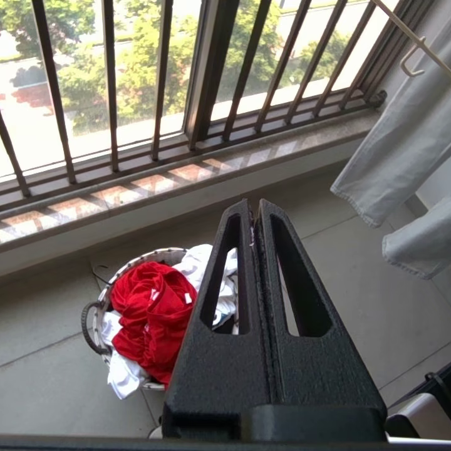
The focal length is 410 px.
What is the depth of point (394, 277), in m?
1.648
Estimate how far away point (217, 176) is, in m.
1.408
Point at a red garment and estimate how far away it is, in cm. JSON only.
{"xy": [154, 305], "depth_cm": 97.2}
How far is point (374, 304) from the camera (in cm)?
157.6
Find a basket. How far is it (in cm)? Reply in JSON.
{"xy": [168, 255], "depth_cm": 115.6}
